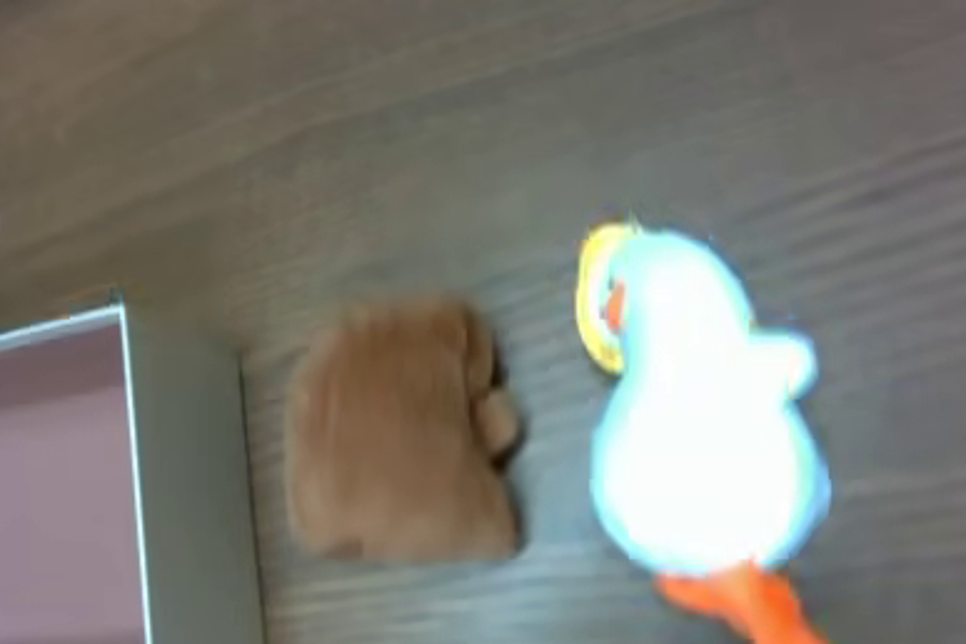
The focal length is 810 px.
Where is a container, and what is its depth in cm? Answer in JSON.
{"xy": [16, 545], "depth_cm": 42.0}
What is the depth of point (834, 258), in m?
0.31
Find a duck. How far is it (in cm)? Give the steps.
Pixel: (707, 470)
Edges: (593, 477), (819, 457)
Apparent size = √((819 − 593)² + (477 − 457)²) = 227 px
True size ≈ 7.1 cm
Distance from the camera = focal length × true size / apparent size = 810 × 7.1 / 227 = 25.3 cm
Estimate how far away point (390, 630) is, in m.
0.35
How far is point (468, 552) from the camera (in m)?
0.31
